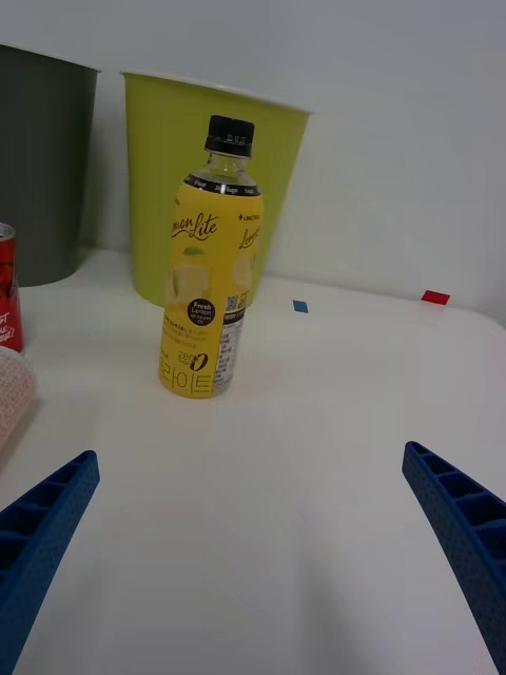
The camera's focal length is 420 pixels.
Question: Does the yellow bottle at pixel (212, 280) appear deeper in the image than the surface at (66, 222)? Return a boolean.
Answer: False

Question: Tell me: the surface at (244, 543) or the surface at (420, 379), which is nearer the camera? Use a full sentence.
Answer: Between the surface at (244, 543) and the surface at (420, 379), the one closer to the camera is the surface at (244, 543).

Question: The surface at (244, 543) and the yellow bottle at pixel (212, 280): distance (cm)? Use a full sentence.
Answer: distance from the surface at (244, 543) to the yellow bottle at pixel (212, 280) is roughly 16.7 cm

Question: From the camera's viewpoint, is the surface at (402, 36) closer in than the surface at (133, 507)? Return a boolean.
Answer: False

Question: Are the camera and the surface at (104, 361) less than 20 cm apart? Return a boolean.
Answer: False

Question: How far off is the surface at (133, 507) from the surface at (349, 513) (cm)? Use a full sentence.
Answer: Going straight from the surface at (349, 513) to the surface at (133, 507) covers 13.6 cm.

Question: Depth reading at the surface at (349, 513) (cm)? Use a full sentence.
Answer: The surface at (349, 513) lies at roughly 26.7 cm from the camera.

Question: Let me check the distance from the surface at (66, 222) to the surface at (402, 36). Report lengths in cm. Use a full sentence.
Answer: The distance from the surface at (66, 222) to the surface at (402, 36) is 45.3 cm.

